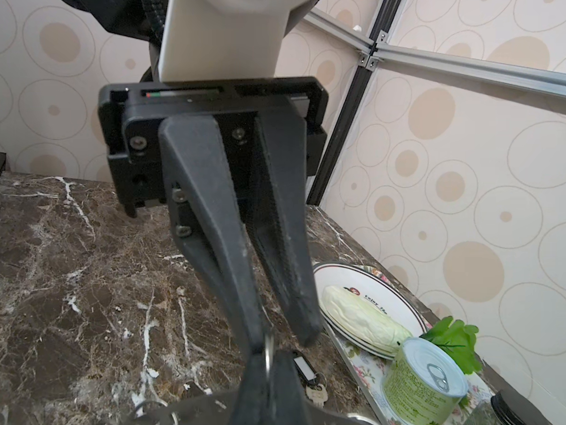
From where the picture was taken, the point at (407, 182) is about 74.2 cm away.
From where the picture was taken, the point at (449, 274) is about 65.9 cm away.
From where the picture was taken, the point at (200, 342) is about 37.3 cm away.
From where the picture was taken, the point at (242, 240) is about 10.3 cm away.
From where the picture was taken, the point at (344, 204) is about 88.6 cm away.
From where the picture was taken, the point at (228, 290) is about 10.1 cm away.
